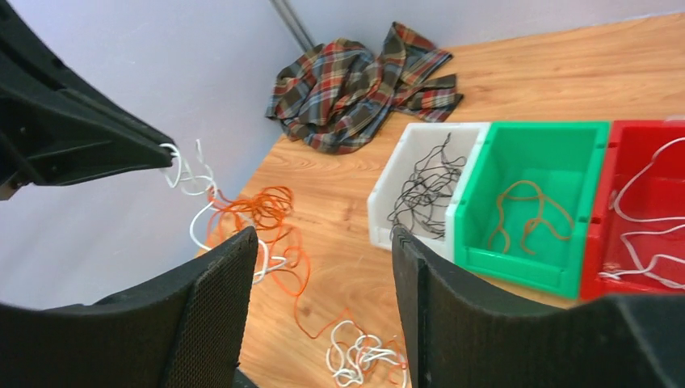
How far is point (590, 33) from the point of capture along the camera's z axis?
543 mm

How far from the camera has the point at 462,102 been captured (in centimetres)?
59.8

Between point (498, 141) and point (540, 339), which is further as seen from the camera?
point (498, 141)

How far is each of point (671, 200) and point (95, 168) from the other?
516 mm

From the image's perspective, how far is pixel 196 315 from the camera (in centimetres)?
8.4

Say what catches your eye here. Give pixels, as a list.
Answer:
- white strand (182, 174)

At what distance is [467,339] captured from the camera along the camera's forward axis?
0.06 m

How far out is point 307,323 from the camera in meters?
0.49

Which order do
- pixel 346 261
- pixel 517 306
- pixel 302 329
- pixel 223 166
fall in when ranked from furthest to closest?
pixel 223 166 → pixel 346 261 → pixel 302 329 → pixel 517 306

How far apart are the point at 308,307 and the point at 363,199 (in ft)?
0.63

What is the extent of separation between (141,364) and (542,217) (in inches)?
17.42

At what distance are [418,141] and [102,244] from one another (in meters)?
0.60

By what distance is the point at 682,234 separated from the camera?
12.97 inches

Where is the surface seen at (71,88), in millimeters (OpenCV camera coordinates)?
(-162, -63, 208)

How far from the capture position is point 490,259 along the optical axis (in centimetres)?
36.8

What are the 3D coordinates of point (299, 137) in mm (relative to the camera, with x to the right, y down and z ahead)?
(-88, -119, 761)

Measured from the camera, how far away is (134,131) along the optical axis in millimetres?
222

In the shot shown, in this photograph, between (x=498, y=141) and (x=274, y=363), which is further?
(x=274, y=363)
